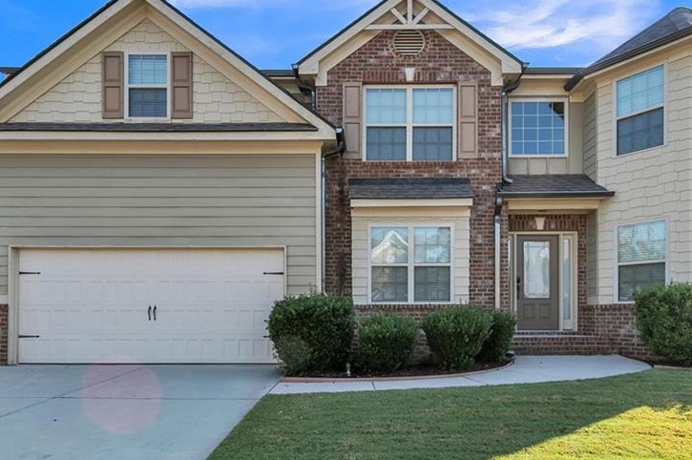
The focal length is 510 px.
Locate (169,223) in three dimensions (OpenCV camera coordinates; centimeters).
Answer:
(-337, -11, 999)

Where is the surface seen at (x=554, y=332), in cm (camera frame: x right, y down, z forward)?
(459, 227, 1090)

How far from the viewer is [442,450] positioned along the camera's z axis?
4457 millimetres

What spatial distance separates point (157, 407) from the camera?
6.64 metres

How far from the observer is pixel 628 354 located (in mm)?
9862

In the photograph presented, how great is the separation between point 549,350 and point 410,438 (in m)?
6.69

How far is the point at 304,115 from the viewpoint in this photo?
988cm

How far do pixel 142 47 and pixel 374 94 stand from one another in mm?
4739

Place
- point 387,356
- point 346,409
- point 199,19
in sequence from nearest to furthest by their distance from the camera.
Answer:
1. point 346,409
2. point 387,356
3. point 199,19

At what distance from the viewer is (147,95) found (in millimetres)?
10399

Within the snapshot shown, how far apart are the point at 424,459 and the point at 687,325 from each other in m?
6.65

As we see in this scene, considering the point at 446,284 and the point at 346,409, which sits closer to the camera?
the point at 346,409

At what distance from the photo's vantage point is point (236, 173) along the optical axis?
10.1 m

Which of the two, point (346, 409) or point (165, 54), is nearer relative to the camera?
point (346, 409)

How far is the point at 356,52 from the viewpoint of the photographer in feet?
36.1

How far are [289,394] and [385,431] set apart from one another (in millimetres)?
2283

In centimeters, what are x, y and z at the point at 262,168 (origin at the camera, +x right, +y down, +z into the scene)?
(-160, -119, 1005)

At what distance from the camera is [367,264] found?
34.4 feet

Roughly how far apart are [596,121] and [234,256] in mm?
8182

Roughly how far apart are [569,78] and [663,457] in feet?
30.2

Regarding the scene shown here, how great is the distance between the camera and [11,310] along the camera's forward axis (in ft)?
33.1

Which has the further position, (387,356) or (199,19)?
(199,19)

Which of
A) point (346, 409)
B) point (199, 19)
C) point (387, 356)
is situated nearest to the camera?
point (346, 409)
